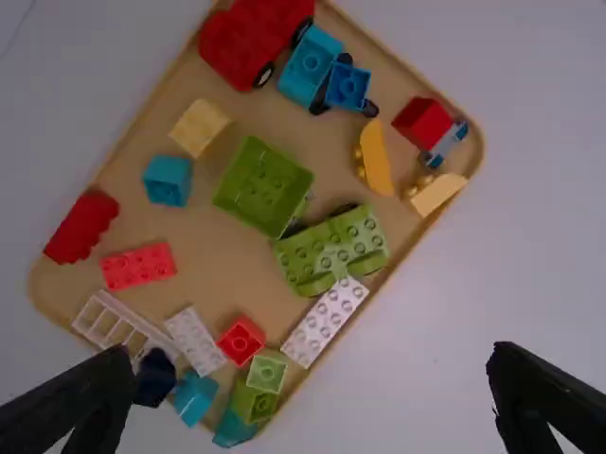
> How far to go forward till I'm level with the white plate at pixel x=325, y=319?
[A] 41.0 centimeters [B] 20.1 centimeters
B
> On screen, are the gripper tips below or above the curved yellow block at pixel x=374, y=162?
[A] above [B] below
B
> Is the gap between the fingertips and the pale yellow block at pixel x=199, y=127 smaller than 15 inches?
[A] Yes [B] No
A
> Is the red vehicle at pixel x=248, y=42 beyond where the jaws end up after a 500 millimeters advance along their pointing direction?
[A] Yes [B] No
B
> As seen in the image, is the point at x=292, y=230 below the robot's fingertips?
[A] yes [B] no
B
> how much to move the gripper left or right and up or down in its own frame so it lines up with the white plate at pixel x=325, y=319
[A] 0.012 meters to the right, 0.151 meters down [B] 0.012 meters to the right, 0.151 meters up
A
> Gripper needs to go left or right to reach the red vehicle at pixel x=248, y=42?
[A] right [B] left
B
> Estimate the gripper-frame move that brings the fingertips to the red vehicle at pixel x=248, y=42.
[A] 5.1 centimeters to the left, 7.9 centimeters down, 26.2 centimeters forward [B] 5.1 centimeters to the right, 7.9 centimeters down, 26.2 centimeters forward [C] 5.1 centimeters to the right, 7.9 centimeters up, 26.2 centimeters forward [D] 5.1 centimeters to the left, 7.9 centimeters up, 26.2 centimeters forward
D
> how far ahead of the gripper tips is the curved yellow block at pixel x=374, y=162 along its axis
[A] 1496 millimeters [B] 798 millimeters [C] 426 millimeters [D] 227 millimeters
D
